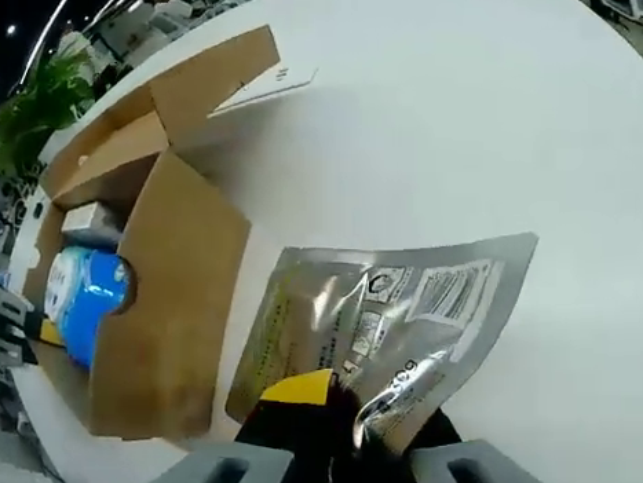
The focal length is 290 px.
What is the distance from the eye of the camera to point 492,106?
7.69 inches

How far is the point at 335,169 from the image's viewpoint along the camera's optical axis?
252 mm

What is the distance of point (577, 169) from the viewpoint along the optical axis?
140 mm

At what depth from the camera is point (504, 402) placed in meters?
0.120

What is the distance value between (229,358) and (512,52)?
39.9 cm

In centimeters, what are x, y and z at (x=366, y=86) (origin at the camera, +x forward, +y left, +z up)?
(27.9, -4.7, 16.8)

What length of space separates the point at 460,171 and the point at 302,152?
0.156 meters

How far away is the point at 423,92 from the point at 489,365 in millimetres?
236

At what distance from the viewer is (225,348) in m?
0.228

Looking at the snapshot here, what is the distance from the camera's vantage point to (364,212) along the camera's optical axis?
219mm

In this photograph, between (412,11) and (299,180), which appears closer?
(299,180)

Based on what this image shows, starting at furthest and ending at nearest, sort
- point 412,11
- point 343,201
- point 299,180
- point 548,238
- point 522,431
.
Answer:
point 412,11 → point 299,180 → point 343,201 → point 548,238 → point 522,431

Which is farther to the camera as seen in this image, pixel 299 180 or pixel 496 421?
pixel 299 180

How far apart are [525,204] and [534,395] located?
0.121 metres

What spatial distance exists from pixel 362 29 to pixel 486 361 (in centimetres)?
44.2

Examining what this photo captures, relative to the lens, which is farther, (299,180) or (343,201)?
(299,180)

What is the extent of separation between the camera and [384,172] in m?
0.224

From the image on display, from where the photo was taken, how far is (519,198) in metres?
0.160

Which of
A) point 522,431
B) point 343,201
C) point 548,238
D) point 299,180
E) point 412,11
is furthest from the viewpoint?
point 412,11

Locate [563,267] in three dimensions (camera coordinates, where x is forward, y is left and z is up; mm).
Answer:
(129, -145, -15)

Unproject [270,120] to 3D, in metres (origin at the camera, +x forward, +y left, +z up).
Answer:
(0.338, 0.065, 0.152)

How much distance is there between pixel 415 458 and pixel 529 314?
126mm

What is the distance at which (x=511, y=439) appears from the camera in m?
0.107
